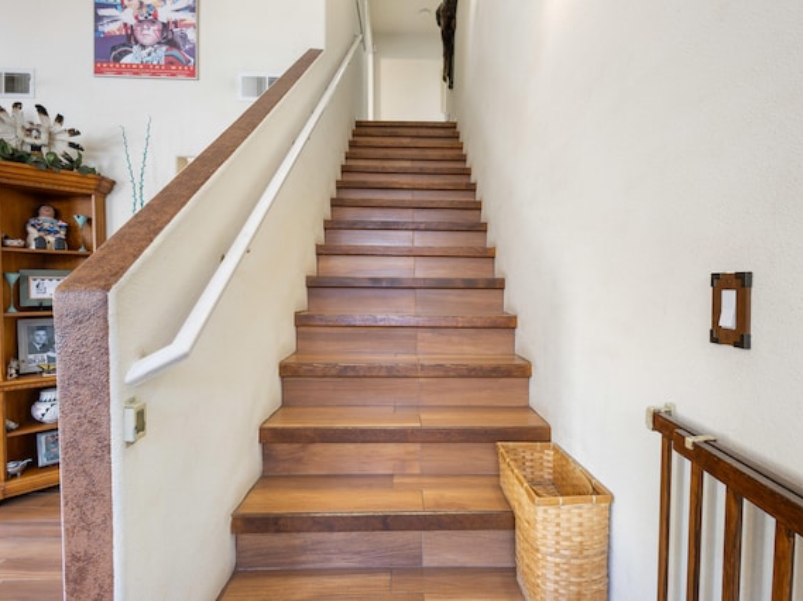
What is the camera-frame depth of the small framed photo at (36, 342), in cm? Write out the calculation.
Edge pixels: (35, 318), (35, 373)
True size parallel to the image plane ≈ 29.1 cm
Size in the image = 373 - 318 = 55 px
Focal length ≈ 400 px
Distance from the camera = focal length × true size / size in the image = 400 × 29.1 / 55 = 211.6 cm
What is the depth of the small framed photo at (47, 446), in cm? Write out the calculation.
Edge pixels: (47, 430), (48, 466)
True size parallel to the image plane ≈ 19.1 cm
Size in the image = √((48 - 47)² + (466 - 430)²) = 36 px
Distance from the camera = focal length × true size / size in the image = 400 × 19.1 / 36 = 212.2 cm
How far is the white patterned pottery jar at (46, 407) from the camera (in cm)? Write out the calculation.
Edge pixels: (46, 388), (46, 423)
True size parallel to the image plane ≈ 18.9 cm
Size in the image = 423 - 388 = 35 px
Distance from the camera = focal length × true size / size in the image = 400 × 18.9 / 35 = 216.0 cm
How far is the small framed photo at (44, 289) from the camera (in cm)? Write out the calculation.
Edge pixels: (19, 272), (70, 272)
True size parallel to the image plane ≈ 26.9 cm
Size in the image = 70 - 19 = 51 px
Distance from the camera = focal length × true size / size in the image = 400 × 26.9 / 51 = 211.0 cm
